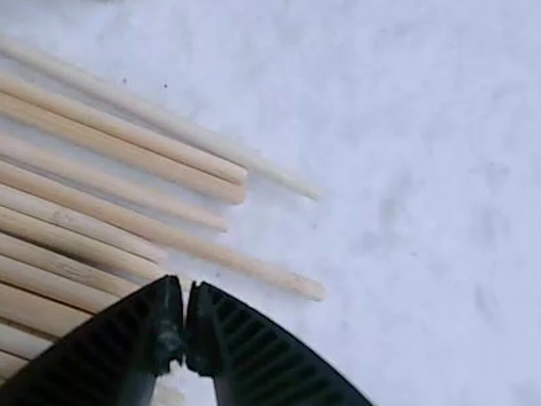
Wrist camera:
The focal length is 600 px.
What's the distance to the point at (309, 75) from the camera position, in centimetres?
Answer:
20.3 cm
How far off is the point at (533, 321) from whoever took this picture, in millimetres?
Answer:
211 mm
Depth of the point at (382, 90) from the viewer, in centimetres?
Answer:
21.3 cm
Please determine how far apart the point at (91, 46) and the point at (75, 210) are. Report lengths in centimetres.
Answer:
5.1 cm
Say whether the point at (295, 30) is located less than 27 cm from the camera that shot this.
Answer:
yes
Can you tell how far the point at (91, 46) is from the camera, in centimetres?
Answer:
17.7 cm
